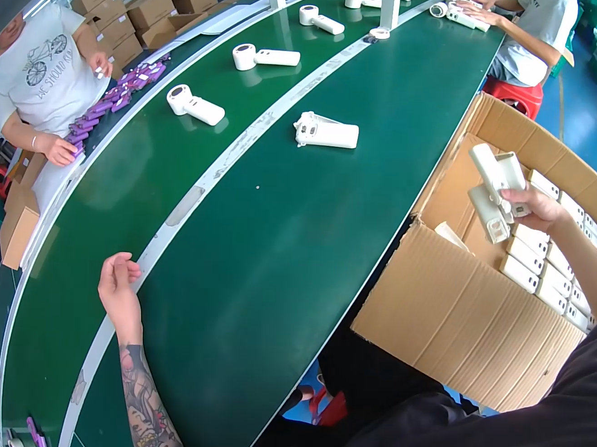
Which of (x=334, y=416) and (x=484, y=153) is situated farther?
(x=334, y=416)

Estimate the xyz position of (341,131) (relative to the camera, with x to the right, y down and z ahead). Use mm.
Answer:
(70, -158, 452)

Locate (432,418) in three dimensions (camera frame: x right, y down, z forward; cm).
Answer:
(20.8, 32.0, 33.2)

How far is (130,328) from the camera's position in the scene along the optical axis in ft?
1.10

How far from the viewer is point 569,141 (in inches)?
47.79

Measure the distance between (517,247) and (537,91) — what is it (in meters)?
1.13

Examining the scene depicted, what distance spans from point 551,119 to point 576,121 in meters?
0.47

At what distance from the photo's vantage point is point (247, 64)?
0.62 m

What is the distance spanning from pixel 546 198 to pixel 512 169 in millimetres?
78

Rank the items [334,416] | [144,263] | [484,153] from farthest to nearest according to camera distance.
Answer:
[334,416]
[144,263]
[484,153]

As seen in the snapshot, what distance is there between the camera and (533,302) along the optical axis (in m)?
0.30

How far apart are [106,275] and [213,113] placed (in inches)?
14.80

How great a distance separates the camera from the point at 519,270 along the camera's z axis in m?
0.43

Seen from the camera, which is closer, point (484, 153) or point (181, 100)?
point (484, 153)

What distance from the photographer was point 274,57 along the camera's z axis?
592 mm

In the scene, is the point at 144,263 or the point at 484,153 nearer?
the point at 484,153

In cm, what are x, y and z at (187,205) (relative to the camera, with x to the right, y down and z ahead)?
(-19.7, -3.3, 46.3)

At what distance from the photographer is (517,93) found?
0.93 metres

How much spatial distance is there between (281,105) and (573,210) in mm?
770

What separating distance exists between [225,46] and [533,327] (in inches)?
41.87

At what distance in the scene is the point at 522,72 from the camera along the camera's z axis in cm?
80.0

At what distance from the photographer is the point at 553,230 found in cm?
30.6

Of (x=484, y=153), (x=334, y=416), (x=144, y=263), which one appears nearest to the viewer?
(x=484, y=153)
